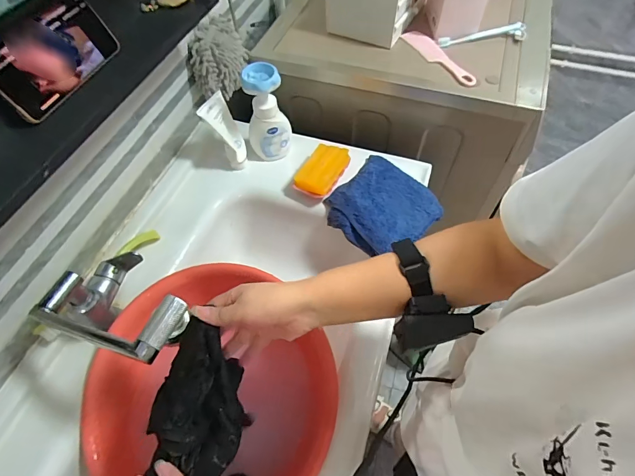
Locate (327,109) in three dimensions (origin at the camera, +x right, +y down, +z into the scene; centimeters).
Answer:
(2.2, -29.6, 86.2)

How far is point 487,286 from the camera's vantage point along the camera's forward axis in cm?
37.2

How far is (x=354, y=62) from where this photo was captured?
0.78m

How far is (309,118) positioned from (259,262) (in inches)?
14.32

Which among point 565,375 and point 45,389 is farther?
point 45,389

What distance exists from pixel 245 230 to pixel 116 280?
28.9 cm

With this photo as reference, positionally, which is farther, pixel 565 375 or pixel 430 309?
pixel 430 309

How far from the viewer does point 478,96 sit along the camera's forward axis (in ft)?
2.35

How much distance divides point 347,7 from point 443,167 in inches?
14.93

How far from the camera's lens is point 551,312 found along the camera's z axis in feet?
0.86

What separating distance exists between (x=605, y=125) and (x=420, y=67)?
72.62 inches

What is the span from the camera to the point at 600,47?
5.783 feet

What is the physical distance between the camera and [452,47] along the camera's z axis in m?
0.80

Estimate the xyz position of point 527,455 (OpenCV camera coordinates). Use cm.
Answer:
(14.6, 15.2, 26.1)

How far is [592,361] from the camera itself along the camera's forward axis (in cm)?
22.1

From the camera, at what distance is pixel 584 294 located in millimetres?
244

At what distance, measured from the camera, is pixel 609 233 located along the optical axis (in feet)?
0.73

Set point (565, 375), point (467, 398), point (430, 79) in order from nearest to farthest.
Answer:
1. point (565, 375)
2. point (467, 398)
3. point (430, 79)

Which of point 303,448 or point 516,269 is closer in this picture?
point 516,269

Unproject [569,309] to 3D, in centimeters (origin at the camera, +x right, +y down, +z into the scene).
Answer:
(16.8, 4.8, 25.0)

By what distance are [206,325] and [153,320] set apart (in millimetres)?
53

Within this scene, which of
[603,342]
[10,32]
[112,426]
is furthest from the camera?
[112,426]

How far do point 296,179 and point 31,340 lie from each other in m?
0.49
